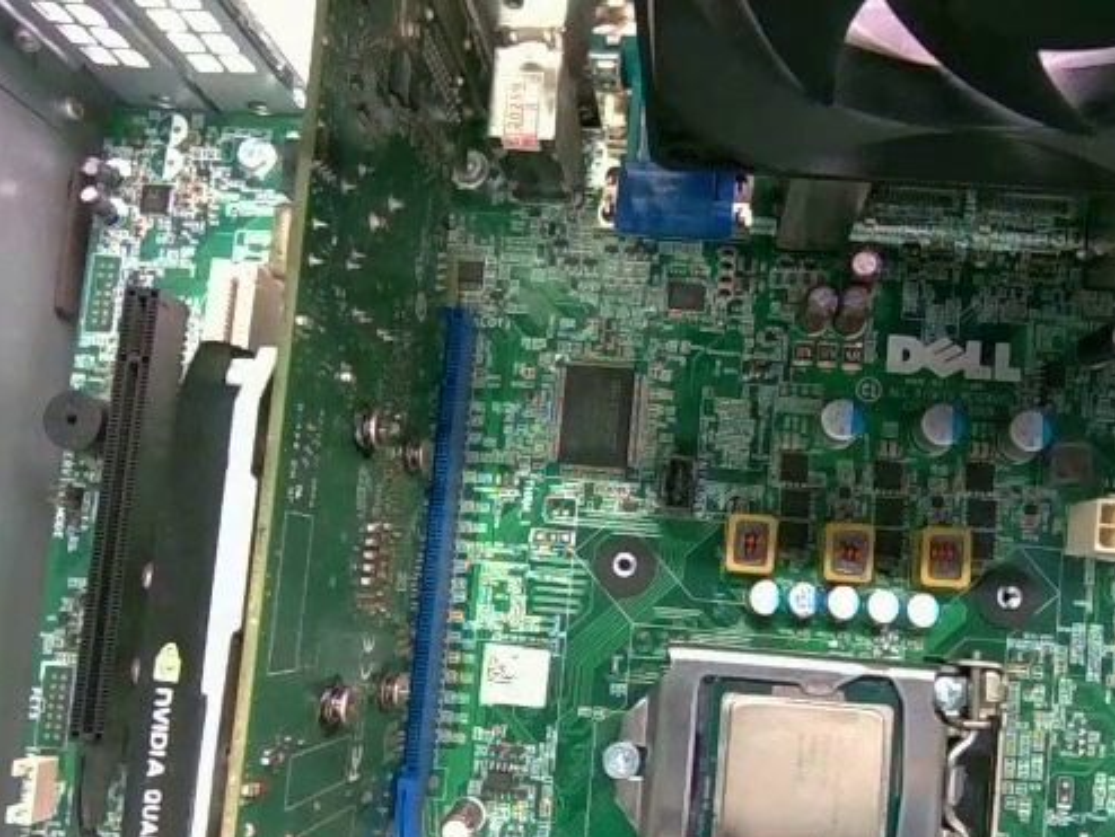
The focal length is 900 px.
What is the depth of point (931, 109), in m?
0.12
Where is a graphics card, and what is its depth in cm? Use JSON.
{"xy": [179, 725], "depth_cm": 10.7}
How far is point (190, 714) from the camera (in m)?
0.11
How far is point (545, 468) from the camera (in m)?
0.18
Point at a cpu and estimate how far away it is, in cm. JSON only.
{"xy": [800, 774], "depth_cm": 16.7}
